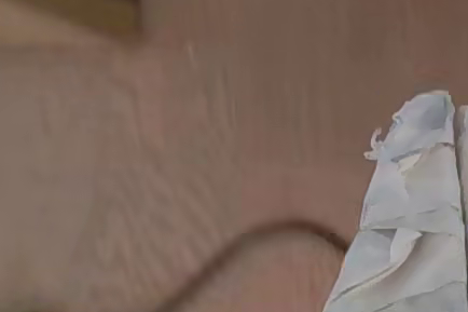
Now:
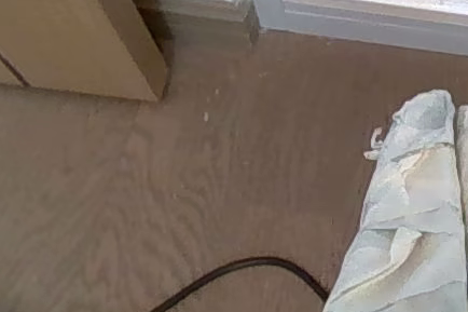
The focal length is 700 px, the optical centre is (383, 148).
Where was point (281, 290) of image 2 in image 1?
[311, 256]
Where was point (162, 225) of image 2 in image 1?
[168, 194]
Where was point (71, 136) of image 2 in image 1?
[45, 98]
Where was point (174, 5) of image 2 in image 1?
out of view
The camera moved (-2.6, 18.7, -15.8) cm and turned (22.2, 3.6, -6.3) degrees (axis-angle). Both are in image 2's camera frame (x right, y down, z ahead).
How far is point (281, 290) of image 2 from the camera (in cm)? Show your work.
In image 1: (311, 256)
Lens distortion: small
Without the rotation = (311, 256) rotated by (-22.2, -3.6, 6.3) degrees = (221, 557)
Disparity in y = 557 - 290 = 267 px
Pixels from centre = 557 - 148 = 409 px
Depth = (focal length * move down - pixels from centre * move ahead) / disparity = (700 * 18.7 - 409 * (-15.8)) / 267 = (13090 - (-6462.2)) / 267 = 19552.2 / 267 = 73.2 cm
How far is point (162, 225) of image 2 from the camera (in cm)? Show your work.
In image 1: (168, 194)
Lens distortion: small
Without the rotation = (168, 194) rotated by (-22.2, -3.6, 6.3) degrees = (73, 462)
Disparity in y = 462 - 225 = 237 px
Pixels from centre = 462 - 148 = 314 px
Depth = (focal length * move down - pixels from centre * move ahead) / disparity = (700 * 18.7 - 314 * (-15.8)) / 237 = (13090 - (-4961.2)) / 237 = 18051.2 / 237 = 76.2 cm
